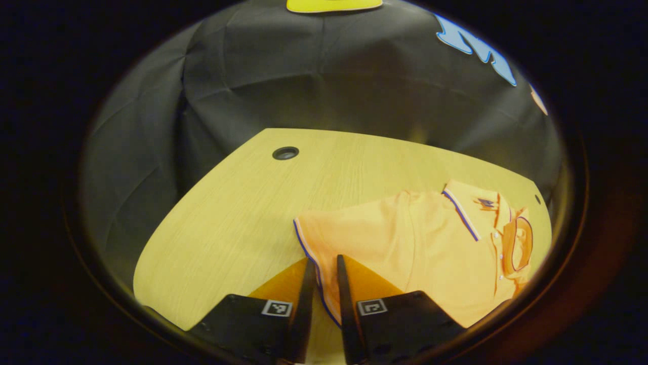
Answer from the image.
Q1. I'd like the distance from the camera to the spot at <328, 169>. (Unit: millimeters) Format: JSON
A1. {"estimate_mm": 255}

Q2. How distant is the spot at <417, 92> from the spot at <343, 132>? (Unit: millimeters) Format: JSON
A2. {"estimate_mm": 229}

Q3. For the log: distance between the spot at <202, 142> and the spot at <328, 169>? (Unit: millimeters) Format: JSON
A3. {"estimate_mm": 610}

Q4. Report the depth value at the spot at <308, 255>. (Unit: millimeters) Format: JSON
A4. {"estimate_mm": 137}

